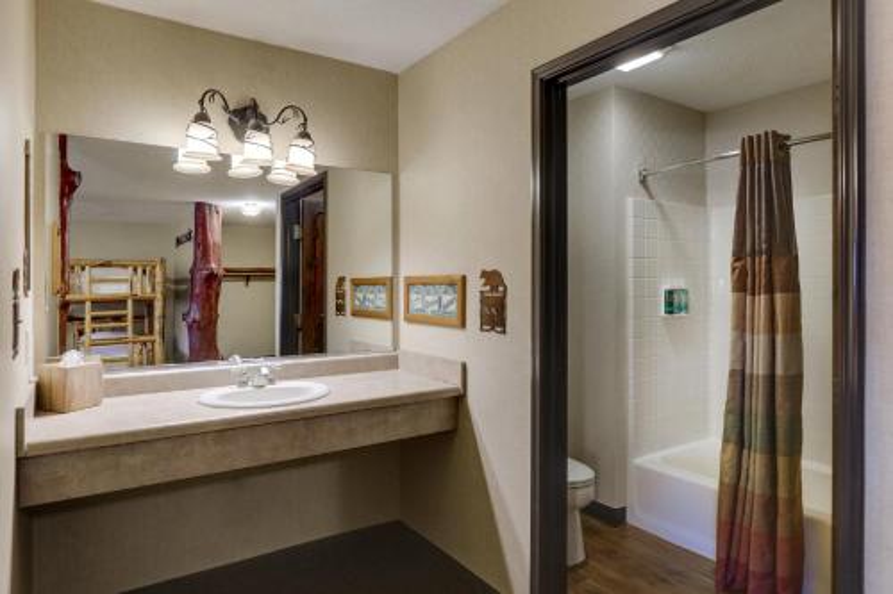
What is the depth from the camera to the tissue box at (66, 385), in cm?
184.8
